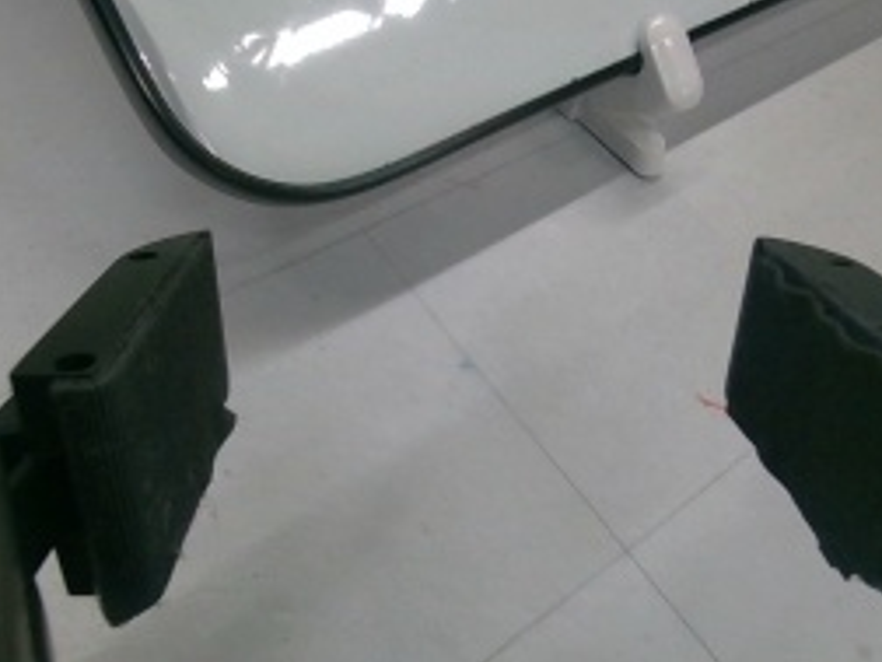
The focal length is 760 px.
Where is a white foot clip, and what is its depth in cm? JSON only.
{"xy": [628, 106], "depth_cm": 18.8}
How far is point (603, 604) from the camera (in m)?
0.14
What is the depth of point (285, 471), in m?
0.15
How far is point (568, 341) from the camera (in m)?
0.17
